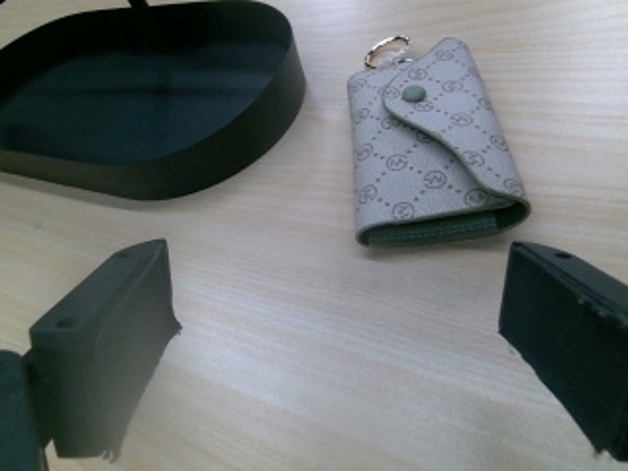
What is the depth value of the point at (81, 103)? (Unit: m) 0.321 meters or so.
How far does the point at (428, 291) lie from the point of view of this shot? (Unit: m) 0.167 meters or so.
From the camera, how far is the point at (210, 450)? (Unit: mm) That's 150 millimeters.
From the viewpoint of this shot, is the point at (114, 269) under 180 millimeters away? yes
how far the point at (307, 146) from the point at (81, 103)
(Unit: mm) Around 204 millimeters.
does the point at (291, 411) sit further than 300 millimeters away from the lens no
